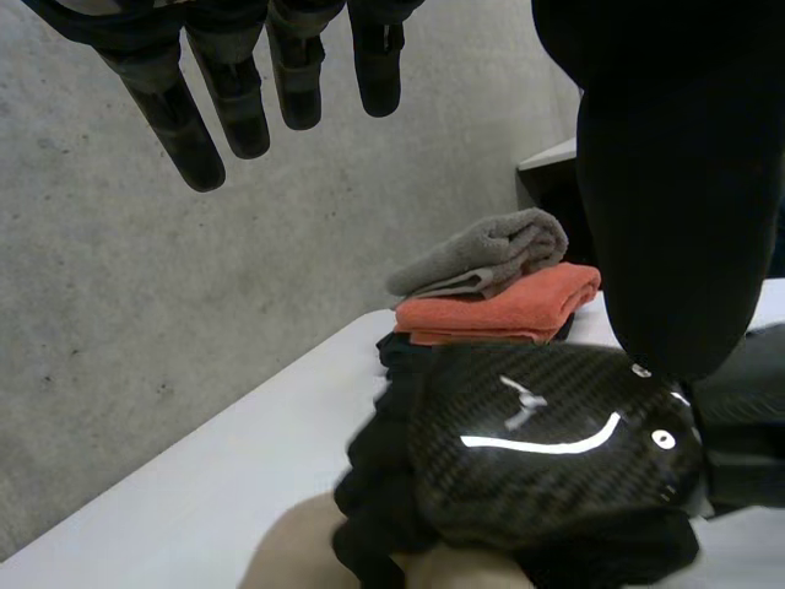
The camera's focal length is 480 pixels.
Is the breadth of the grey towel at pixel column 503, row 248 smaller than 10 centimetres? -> yep
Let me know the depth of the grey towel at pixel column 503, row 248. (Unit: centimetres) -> 54.8 centimetres
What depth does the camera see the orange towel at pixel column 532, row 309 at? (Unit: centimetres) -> 50.1 centimetres
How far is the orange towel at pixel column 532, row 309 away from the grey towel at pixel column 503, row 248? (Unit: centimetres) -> 8.6 centimetres
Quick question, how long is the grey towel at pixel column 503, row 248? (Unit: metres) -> 0.203 metres
